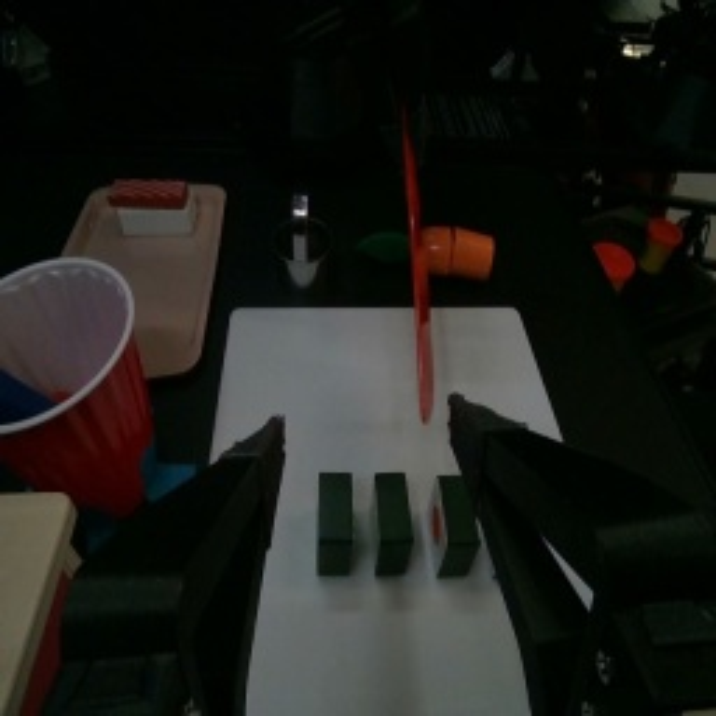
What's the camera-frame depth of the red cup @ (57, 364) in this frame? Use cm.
~29.0 cm
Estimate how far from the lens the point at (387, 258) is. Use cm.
~44.5 cm
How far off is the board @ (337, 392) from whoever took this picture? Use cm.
~34.9 cm
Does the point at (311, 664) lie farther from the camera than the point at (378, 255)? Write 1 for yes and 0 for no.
0
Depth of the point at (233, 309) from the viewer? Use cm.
~40.0 cm
